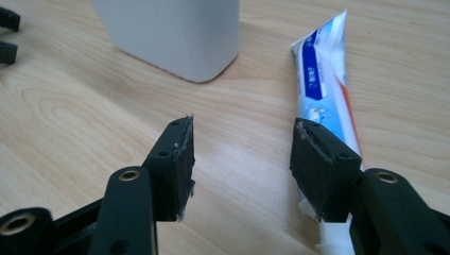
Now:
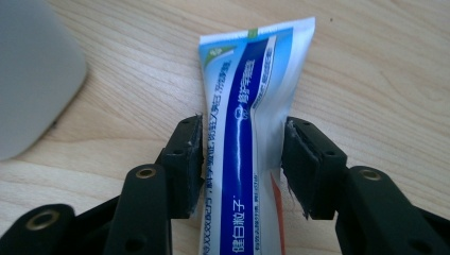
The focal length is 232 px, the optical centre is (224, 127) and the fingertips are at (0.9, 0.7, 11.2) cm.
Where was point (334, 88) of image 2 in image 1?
[376, 60]
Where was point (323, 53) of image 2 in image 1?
[365, 46]
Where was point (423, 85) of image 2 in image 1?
[442, 59]
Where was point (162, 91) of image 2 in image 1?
[275, 61]
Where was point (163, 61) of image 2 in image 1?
[273, 50]
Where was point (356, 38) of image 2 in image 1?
[387, 39]
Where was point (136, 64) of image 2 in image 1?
[260, 51]
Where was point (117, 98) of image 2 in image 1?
[252, 63]
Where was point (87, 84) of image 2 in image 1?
[236, 58]
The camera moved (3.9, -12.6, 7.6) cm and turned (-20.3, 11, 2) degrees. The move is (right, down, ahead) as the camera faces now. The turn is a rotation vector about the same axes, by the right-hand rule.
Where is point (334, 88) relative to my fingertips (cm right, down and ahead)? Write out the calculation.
Same point in image 1: (376, 60)
Lens distortion: small
Without the rotation = (376, 60) rotated by (20.3, -11, -2) degrees = (335, -35)
Disparity in y = -35 − 88 = -123 px
Pixels from centre = -35 − 127 = -162 px
Depth = (focal length × move down − pixels from centre × move ahead) / disparity = (232 × (-12.6) − (-162) × 7.6) / (-123) = (-2923.2 − (-1231.2)) / (-123) = -1692 / (-123) = 13.8 cm
Right of the camera = (x − centre x) × depth / focal length = (334 − 224) × 13.8 / 232 = 6.5 cm
Down from the camera = (y − centre y) × depth / focal length = (88 − 127) × 13.8 / 232 = -2.3 cm
Offset = (right, down, depth) − fingertips = (6.5, -2.3, 13.8) − (0.9, 0.7, 11.2) = (5.6, -3.0, 2.6) cm
Is that point where the fingertips would close? no
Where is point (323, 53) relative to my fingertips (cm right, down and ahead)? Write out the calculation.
Same point in image 1: (365, 46)
Lens distortion: small
Without the rotation = (365, 46) rotated by (20.3, -11, -2) degrees = (327, -54)
Disparity in y = -54 − 53 = -107 px
Pixels from centre = -54 − 127 = -181 px
Depth = (focal length × move down − pixels from centre × move ahead) / disparity = (232 × (-12.6) − (-181) × 7.6) / (-107) = (-2923.2 − (-1375.6)) / (-107) = -1547.6 / (-107) = 14.5 cm
Right of the camera = (x − centre x) × depth / focal length = (323 − 224) × 14.5 / 232 = 6.2 cm
Down from the camera = (y − centre y) × depth / focal length = (53 − 127) × 14.5 / 232 = -4.6 cm
Offset = (right, down, depth) − fingertips = (6.2, -4.6, 14.5) − (0.9, 0.7, 11.2) = (5.3, -5.3, 3.3) cm
Is that point where the fingertips would close? no
